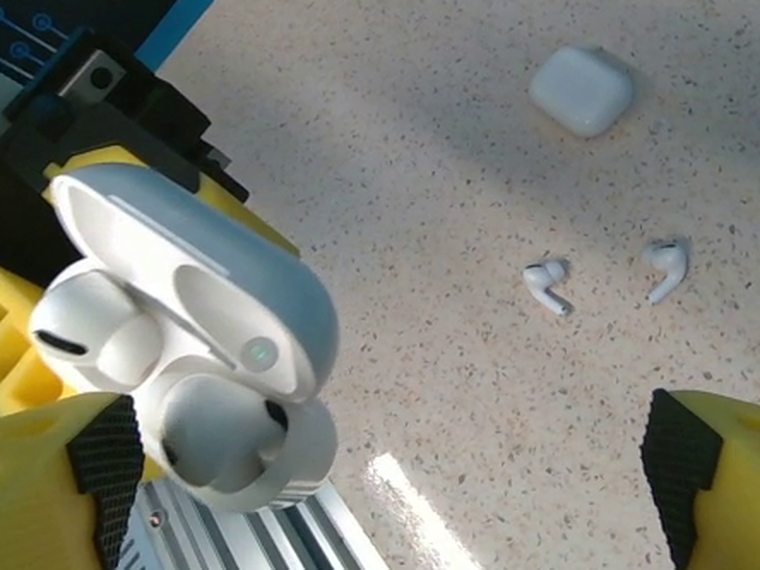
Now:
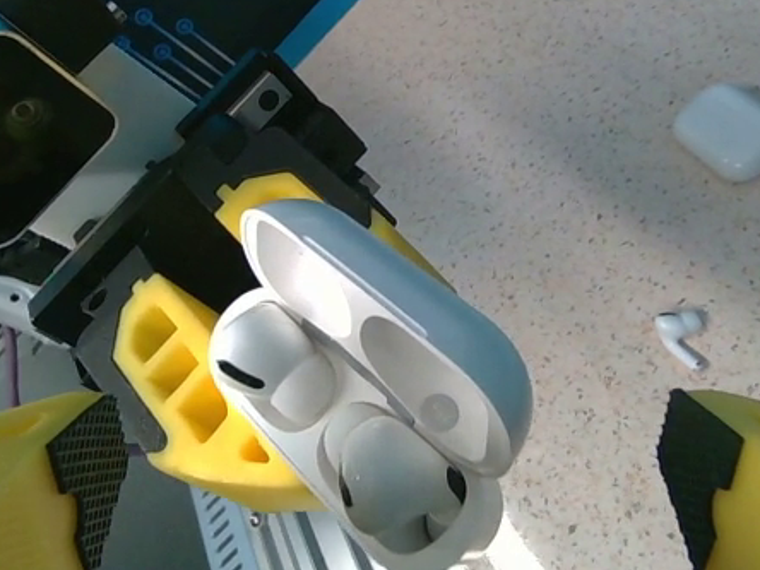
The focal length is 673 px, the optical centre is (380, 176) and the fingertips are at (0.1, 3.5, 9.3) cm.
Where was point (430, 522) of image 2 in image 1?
[262, 462]
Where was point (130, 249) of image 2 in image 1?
out of view
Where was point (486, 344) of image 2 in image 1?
[289, 279]
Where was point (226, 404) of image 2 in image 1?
[61, 381]
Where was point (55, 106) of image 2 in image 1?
out of view
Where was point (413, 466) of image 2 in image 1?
[231, 409]
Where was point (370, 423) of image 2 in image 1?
[192, 376]
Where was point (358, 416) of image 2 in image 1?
[183, 370]
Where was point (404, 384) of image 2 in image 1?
[225, 332]
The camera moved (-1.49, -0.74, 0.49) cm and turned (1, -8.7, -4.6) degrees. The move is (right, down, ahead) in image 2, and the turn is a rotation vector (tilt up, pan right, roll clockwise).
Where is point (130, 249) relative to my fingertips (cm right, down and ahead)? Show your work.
Match in image 1: out of view, so can't triangulate
Depth by eye ≈ 17.1 cm
Right of the camera = (x − centre x) × depth ÷ focal length = (130 − 380) × 17.1 ÷ 673 = -6.4 cm
Down from the camera = (y − centre y) × depth ÷ focal length = (249 − 176) × 17.1 ÷ 673 = 1.9 cm
Offset = (right, down, depth) − fingertips = (-6.4, 1.9, 17.1) − (0.1, 3.5, 9.3) = (-6.5, -1.6, 7.8) cm
Between the fingers? no
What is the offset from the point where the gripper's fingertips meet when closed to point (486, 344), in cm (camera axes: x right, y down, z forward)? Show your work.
Match in image 1: (289, 279)
Lens distortion: small
Corrected for the turn = (289, 279) rotated by (-1, 8.7, 4.6) degrees = (383, 286)
Disparity in x = 383 − 486 = -103 px
Pixels from centre = 383 − 380 = 3 px
Depth = (focal length × move right − pixels from centre × move ahead) ÷ disparity = (673 × (-1.49) − 3 × 0.49) ÷ (-103) = (-1002.77 − 1.47) ÷ (-103) = -1004.24 ÷ (-103) = 9.7 cm
Right of the camera = (x − centre x) × depth ÷ focal length = (486 − 380) × 9.7 ÷ 673 = 1.5 cm
Down from the camera = (y − centre y) × depth ÷ focal length = (344 − 176) × 9.7 ÷ 673 = 2.4 cm
Offset = (right, down, depth) − fingertips = (1.5, 2.4, 9.7) − (0.1, 3.5, 9.3) = (1.4, -1.1, 0.4) cm
Between the fingers? maybe
